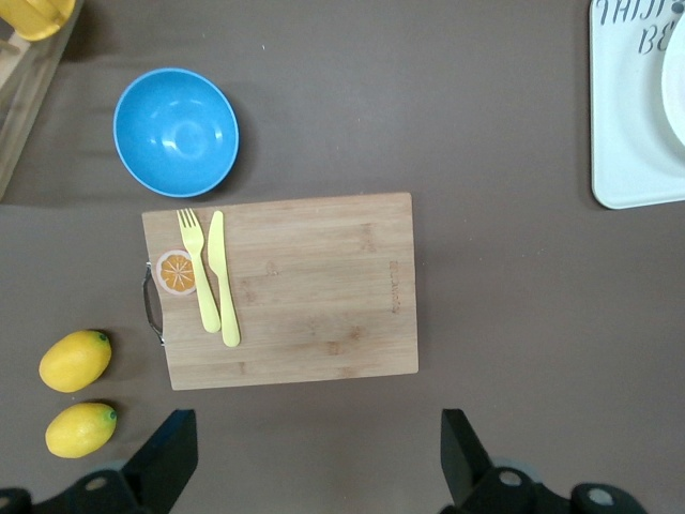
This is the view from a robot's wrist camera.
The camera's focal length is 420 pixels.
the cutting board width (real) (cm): 24
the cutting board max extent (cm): 34
